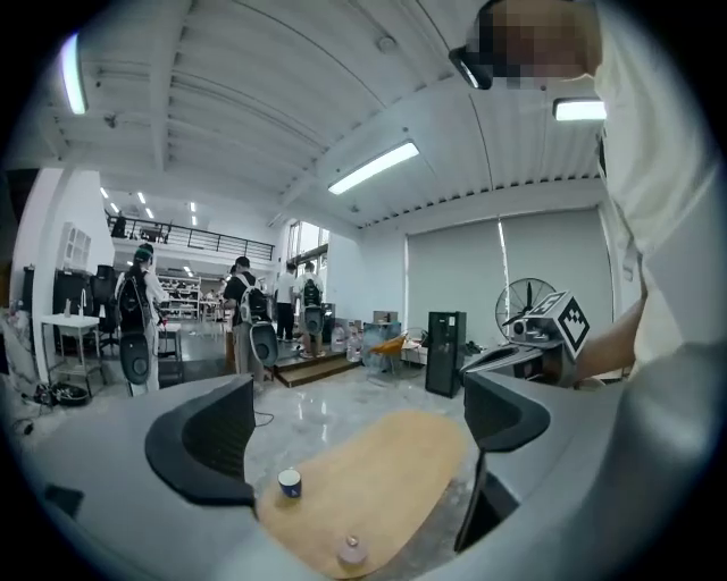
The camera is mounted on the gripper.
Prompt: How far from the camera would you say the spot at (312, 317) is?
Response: 106.7 inches

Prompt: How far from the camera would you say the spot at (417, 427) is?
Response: 31.2 inches

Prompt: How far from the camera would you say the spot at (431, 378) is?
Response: 78.8 inches

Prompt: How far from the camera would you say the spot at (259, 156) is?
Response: 65.0 inches

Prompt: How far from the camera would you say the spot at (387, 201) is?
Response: 112.8 inches

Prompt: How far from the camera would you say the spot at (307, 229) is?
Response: 242.5 inches

